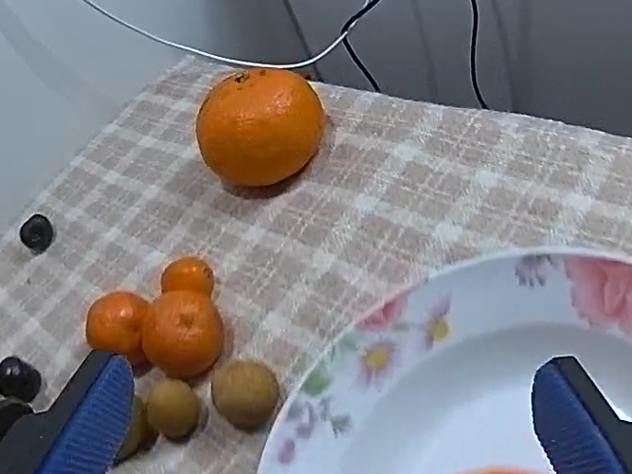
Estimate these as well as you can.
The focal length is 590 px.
> Treating the picture as a map oriented with north at the top, which is further south: the dull olive-brown round fruit @ column 247, row 391 or the orange @ column 263, row 117?
The dull olive-brown round fruit
> If this photo were rotated 180 degrees, which would then sit nearer the top edge, the orange @ column 263, row 117 or the dull olive-brown round fruit @ column 247, row 391?
The dull olive-brown round fruit
> In which direction, right or left, would the white flowered plate @ column 416, row 399 travel across the frame if it were brought toward the middle?
Left
